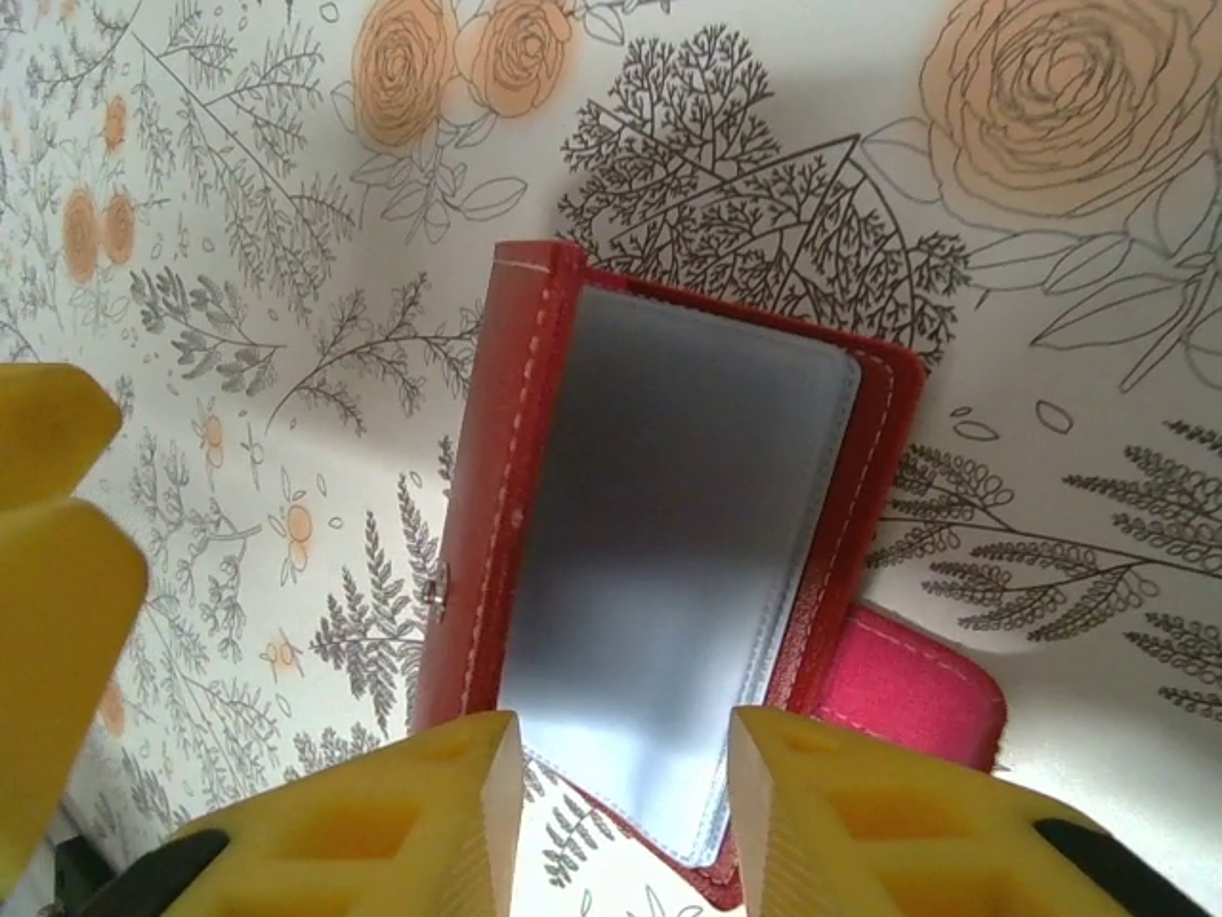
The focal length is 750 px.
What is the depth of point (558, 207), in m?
0.154
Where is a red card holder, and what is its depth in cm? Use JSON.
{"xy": [829, 677], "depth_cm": 12.3}
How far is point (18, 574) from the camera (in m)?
0.081
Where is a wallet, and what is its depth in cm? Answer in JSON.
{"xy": [676, 467], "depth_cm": 12.1}
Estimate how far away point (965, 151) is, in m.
0.108
